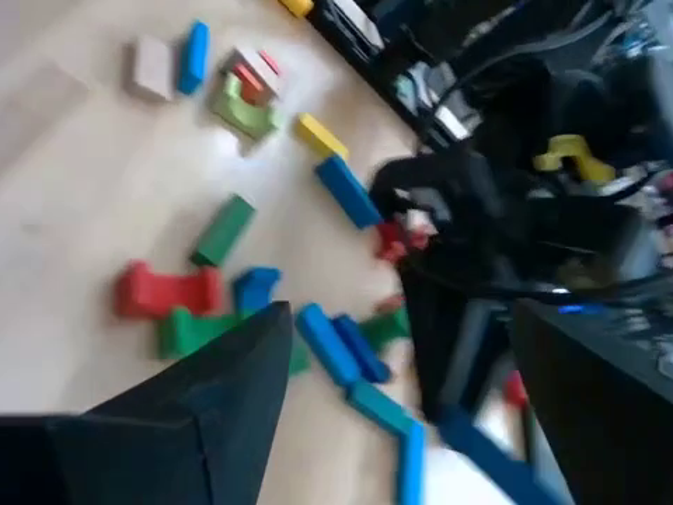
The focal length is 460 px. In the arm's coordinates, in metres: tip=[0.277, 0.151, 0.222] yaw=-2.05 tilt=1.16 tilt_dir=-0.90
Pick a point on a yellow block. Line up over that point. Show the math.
Yellow block: pixel (314, 132)
Where the gripper would land: (80, 469)
Error right in the image ≈ 0.122 m
Error up in the image ≈ 0.368 m
Image right, in the arm's axes = (cos(yaw), sin(yaw)) = (cos(-2.05), sin(-2.05)) = (-0.461, -0.887)
Image up, in the arm's axes = (-sin(yaw), cos(yaw)) = (0.887, -0.461)
Move = error right * image right + error up * image up = 0.122 * (-0.461, -0.887) + 0.368 * (0.887, -0.461) = (0.270, -0.278) m
New position = tip + move = (0.277, 0.151) + (0.270, -0.278) = (0.547, -0.127) m
Distance to move = sqrt(0.270^2 + (-0.278)^2) = 0.388 m
Lined up to begin with (within 0.02 m)? 0.388 >= 0.02, so no
